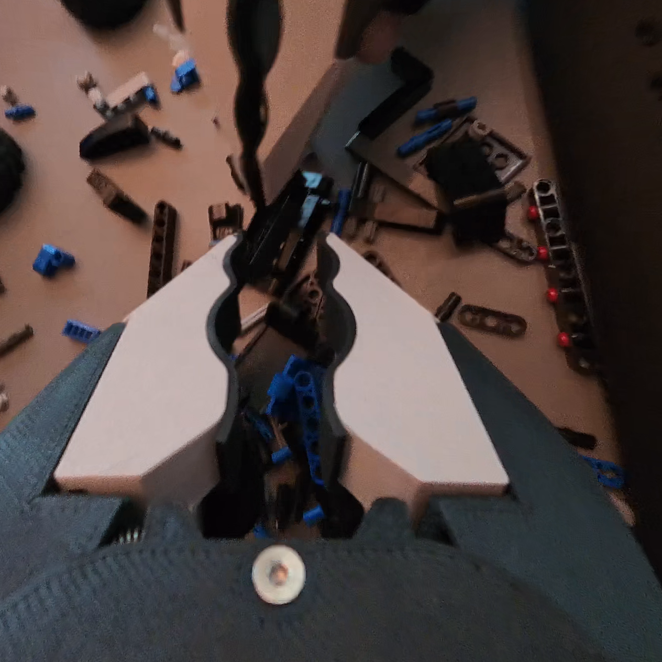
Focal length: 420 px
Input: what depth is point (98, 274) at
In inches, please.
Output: 7.7
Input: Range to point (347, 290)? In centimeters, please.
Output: 10.4
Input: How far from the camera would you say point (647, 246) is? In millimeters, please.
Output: 145
